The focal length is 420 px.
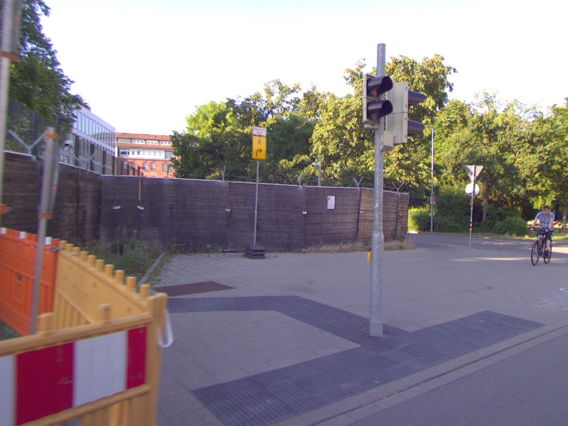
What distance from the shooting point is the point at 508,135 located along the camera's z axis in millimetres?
31237

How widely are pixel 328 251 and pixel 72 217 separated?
7585 millimetres

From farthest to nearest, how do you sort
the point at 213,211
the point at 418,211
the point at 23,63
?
the point at 418,211
the point at 213,211
the point at 23,63

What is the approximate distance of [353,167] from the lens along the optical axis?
17651 mm

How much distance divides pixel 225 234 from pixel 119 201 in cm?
310

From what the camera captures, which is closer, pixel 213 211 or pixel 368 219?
pixel 213 211

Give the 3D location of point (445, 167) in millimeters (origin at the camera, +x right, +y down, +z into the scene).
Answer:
(16294, -4431, 41633)

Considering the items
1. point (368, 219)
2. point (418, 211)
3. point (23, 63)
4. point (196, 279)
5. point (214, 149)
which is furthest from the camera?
point (214, 149)

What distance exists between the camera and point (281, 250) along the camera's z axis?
13685 millimetres

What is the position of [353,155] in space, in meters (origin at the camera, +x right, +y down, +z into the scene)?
(3.00, -2.38, 18.16)

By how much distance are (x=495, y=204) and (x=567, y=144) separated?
6529 mm

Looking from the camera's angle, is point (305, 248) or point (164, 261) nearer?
point (164, 261)

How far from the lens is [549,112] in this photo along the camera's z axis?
39432mm

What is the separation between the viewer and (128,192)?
475 inches

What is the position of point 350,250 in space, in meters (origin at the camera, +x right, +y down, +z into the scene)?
(2.25, 1.22, 14.23)

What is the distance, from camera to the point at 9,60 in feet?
8.90

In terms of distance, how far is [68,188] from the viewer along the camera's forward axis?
8.62 meters

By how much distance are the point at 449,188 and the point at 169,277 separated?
98.9ft

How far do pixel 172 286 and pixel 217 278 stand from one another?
102 centimetres

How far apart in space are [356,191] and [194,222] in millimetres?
5780

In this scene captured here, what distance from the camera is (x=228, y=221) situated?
13097mm

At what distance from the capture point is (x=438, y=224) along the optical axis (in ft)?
113

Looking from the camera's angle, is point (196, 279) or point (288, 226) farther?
point (288, 226)
